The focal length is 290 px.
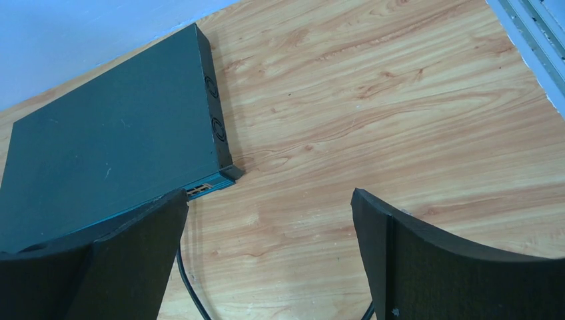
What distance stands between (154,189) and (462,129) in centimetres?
38.5

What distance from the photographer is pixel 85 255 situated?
0.073m

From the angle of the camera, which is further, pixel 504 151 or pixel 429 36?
pixel 429 36

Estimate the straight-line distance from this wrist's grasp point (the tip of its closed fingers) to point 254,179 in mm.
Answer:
239

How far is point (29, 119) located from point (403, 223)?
0.710 metres

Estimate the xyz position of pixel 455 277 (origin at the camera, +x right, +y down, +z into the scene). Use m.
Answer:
(0.039, 0.026, 0.063)

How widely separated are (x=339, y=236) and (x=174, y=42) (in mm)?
407

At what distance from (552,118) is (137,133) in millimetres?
515

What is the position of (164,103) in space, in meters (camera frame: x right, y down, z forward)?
(-0.177, -0.085, 0.437)

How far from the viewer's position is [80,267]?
71 mm

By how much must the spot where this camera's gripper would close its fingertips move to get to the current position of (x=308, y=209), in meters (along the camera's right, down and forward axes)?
(0.040, 0.042, 0.197)

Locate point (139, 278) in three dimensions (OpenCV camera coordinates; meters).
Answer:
(-0.050, 0.043, 0.101)

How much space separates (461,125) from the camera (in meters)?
0.317

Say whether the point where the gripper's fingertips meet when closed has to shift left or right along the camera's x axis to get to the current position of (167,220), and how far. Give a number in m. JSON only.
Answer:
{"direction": "left", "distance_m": 0.043}

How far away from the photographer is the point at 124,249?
91 mm

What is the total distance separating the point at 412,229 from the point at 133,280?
94 millimetres

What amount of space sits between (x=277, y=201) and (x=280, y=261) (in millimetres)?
71

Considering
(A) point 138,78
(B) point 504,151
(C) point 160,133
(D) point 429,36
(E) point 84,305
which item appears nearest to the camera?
(E) point 84,305

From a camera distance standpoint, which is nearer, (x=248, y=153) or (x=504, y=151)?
(x=504, y=151)

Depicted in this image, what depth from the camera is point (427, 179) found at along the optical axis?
12.22 inches

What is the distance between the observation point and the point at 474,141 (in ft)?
1.009

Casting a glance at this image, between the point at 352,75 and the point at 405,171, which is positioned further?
the point at 352,75

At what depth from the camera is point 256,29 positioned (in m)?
0.487

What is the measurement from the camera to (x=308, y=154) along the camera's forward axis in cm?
37.1

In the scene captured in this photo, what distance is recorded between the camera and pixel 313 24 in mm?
447

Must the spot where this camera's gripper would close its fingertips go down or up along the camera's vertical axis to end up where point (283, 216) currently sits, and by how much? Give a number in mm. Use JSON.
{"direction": "down", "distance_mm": 52}

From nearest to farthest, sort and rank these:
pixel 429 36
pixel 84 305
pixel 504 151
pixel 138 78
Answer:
pixel 84 305 < pixel 504 151 < pixel 429 36 < pixel 138 78
